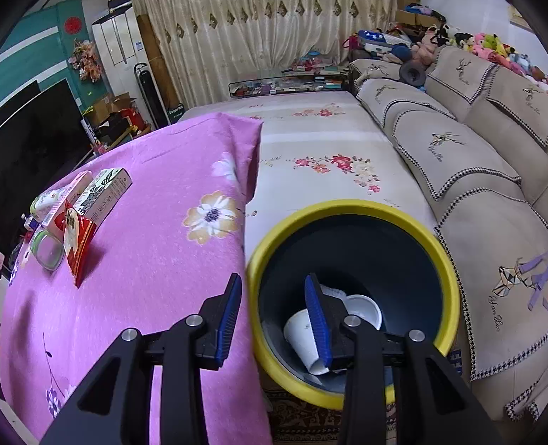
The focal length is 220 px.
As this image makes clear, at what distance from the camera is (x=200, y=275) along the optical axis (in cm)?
16.9

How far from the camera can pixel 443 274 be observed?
7.08 inches

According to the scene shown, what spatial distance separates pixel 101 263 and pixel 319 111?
1712 millimetres

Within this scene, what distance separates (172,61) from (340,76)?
1970 millimetres

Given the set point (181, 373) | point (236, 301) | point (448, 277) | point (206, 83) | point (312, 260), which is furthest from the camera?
point (206, 83)

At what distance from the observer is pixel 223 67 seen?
205.8cm

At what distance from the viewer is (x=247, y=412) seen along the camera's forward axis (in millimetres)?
99

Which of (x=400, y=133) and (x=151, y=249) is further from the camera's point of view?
(x=400, y=133)

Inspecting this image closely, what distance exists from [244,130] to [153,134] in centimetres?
16.8

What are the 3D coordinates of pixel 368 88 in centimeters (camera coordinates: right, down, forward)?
(70.9, -101.0, 130.4)

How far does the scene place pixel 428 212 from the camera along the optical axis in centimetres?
77.3

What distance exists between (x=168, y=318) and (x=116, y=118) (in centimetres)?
226.7

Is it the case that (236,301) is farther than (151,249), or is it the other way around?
(151,249)

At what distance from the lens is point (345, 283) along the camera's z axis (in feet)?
1.120

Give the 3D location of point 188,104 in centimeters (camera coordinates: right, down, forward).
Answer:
(-108.7, -152.1, 234.4)

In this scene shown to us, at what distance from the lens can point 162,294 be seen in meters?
0.161

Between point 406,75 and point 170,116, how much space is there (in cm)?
244.7

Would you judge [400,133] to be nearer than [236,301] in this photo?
No

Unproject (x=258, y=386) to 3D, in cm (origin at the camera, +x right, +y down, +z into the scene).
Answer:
(-1.0, 10.9, 11.5)

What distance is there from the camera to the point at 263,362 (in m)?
0.152

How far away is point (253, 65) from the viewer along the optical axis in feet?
6.847

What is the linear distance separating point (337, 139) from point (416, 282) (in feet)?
3.864

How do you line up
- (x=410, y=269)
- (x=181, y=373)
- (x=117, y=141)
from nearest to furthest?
(x=181, y=373) → (x=410, y=269) → (x=117, y=141)
